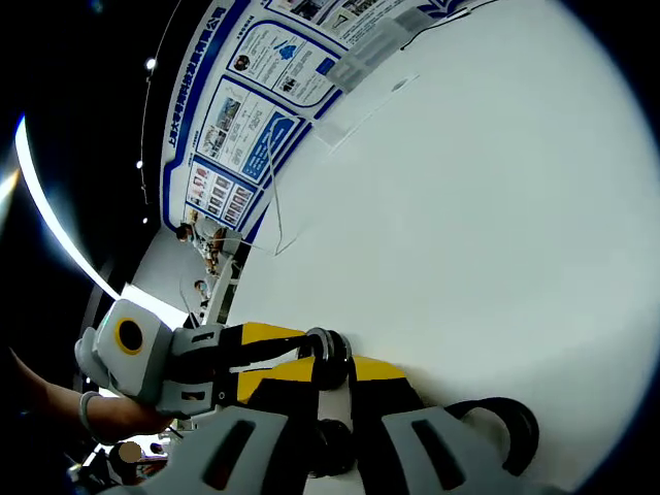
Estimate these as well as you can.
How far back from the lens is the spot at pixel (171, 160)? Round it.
2.30 m
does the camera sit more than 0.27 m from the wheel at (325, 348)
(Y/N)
N
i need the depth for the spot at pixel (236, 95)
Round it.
1.62 m
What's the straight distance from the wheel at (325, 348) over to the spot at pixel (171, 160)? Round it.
3.51 m
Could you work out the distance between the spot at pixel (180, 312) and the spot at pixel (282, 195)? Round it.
4.09 m
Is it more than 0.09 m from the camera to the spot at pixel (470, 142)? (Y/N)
Y
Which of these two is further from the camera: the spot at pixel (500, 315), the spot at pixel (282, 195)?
the spot at pixel (282, 195)
